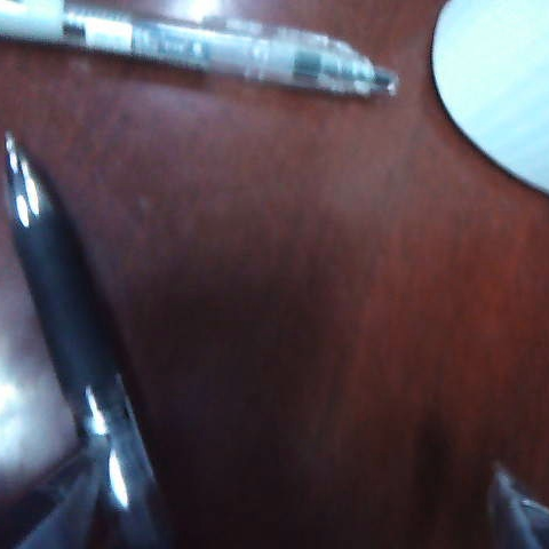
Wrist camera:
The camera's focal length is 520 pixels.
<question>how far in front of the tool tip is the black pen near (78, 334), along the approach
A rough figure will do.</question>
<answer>3 cm or so.</answer>
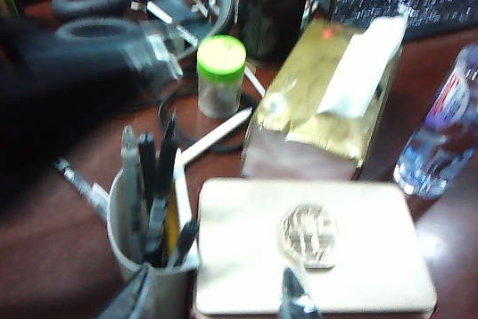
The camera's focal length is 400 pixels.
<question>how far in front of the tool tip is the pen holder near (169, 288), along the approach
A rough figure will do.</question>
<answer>10 cm or so.</answer>
